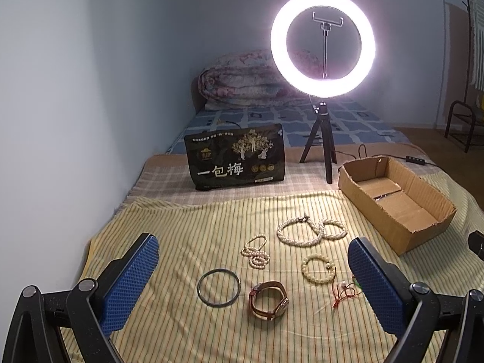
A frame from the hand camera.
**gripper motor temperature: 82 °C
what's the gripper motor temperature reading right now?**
82 °C

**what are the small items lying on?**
a yellowish striped cloth on a bed

**If you stretched a string from the brown-strap watch near (269, 300) straight to the black printed bag near (237, 161), how long would it be? [mm]**
roughly 341 millimetres

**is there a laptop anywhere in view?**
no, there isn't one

**How wide must the gripper open to fit around the black printed bag near (237, 161)? [mm]**
About 144 millimetres across.

**Is it the yellow striped cloth near (212, 341) or the brown-strap watch near (269, 300) that's farther from the camera?**
I think the brown-strap watch.

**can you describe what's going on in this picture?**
a gripper with blue textured pads is facing a bed where a watch, some beaded strands and a few loops are laid out on a striped cloth. behind them are an open cardboard box, a black printed package and a lit ring light on a small tripod. folded bedding is piled up at the far end.

